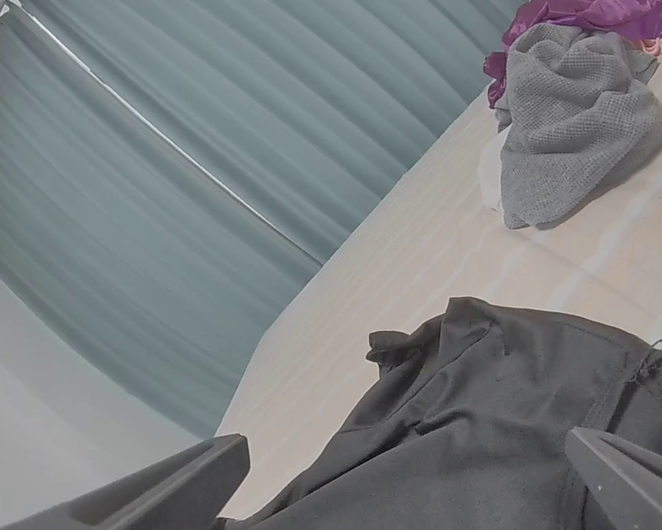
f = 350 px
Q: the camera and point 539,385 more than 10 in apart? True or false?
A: False
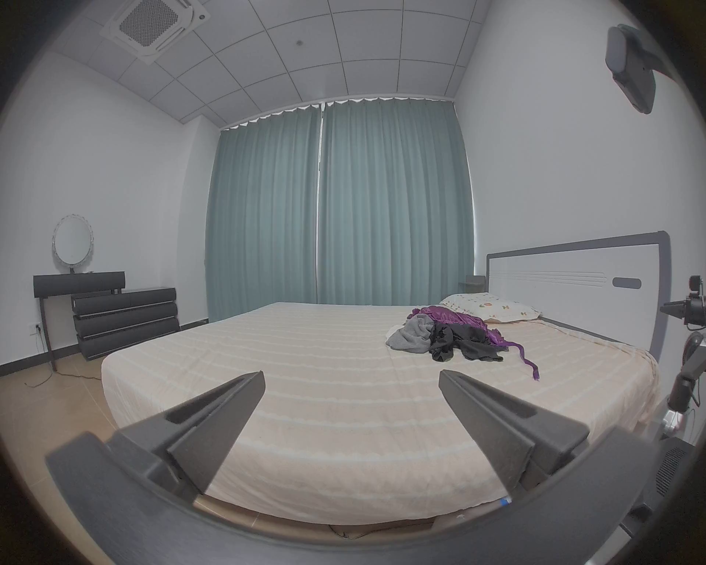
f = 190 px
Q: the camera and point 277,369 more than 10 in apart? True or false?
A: True
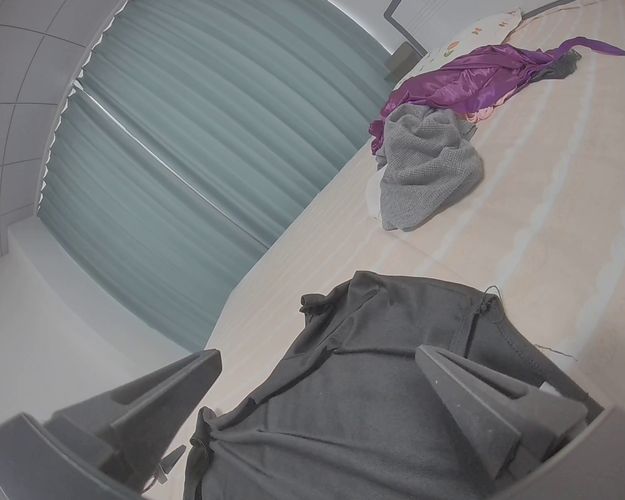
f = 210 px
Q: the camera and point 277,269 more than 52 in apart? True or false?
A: False
